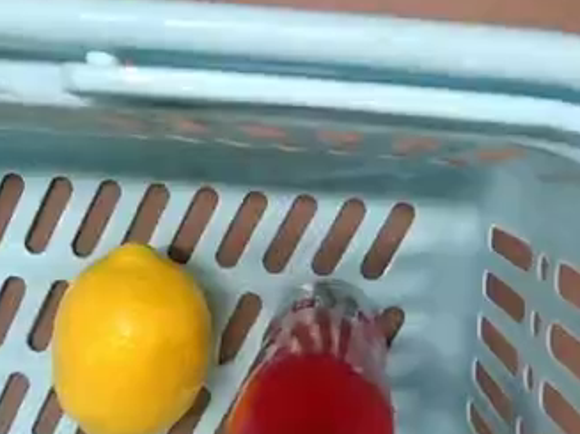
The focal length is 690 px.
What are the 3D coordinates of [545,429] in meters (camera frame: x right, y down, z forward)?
(0.081, 0.068, 0.207)

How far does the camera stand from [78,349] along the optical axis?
0.882 feet

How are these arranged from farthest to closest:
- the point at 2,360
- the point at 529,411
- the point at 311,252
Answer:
the point at 2,360
the point at 311,252
the point at 529,411

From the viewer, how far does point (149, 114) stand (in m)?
0.150

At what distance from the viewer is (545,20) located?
0.944 ft

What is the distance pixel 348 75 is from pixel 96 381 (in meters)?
0.189

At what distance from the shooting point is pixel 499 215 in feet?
0.891

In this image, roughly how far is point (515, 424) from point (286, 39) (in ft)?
0.572

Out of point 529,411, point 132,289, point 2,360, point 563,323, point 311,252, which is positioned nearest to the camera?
point 563,323

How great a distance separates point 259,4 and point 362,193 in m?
0.091

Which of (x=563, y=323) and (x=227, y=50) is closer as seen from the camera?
(x=227, y=50)

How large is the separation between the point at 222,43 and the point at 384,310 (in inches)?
8.12

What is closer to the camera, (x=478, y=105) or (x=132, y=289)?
(x=478, y=105)

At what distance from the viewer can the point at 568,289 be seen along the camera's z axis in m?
0.198

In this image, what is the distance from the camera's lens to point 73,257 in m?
0.320

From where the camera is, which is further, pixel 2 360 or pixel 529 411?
pixel 2 360

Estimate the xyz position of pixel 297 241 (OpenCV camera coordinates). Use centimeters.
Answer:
(0.4, 1.2, 30.9)

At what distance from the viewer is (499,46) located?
0.120 m

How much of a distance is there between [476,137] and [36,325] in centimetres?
25.3

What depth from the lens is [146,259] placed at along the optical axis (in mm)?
279

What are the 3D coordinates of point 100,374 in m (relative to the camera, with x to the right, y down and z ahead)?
(-0.073, 0.061, 0.267)

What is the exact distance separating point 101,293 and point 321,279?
9.5 cm

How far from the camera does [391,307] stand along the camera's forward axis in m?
0.307
